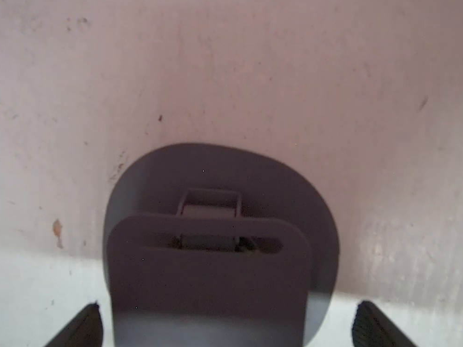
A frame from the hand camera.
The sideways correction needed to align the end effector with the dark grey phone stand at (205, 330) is 0.7 centimetres left.
